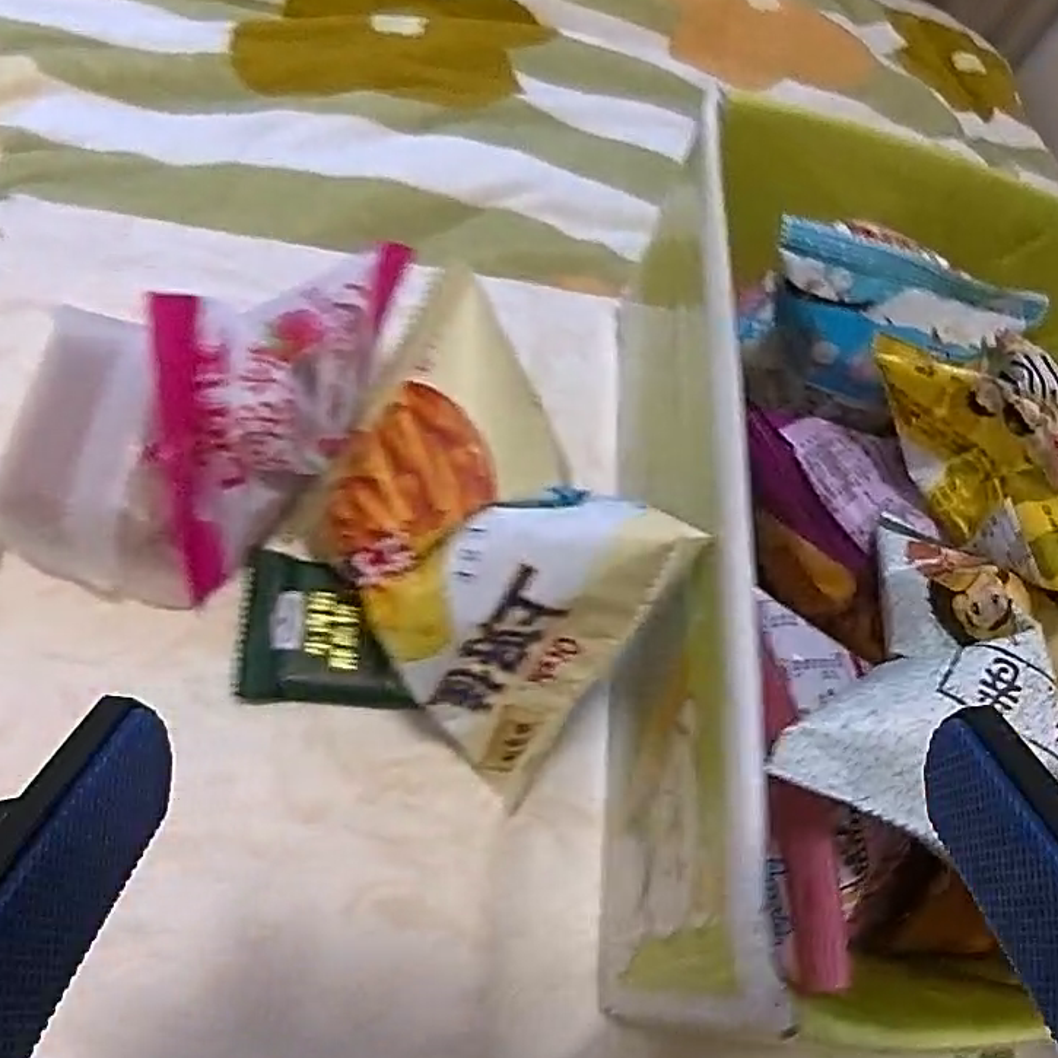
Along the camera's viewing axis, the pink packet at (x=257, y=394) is 10.6 in out.
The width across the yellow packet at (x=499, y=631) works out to 2.3 in.
